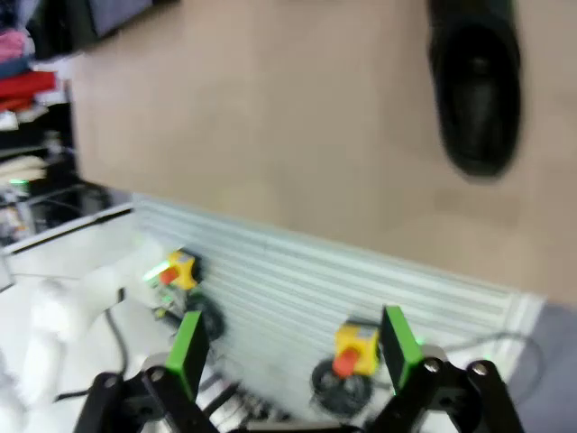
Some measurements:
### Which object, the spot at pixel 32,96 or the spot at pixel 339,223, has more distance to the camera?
spot at pixel 32,96

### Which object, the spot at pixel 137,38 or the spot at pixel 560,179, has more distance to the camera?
spot at pixel 137,38

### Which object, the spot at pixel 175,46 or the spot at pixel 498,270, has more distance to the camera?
spot at pixel 175,46

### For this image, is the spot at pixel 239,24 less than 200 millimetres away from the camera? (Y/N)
N

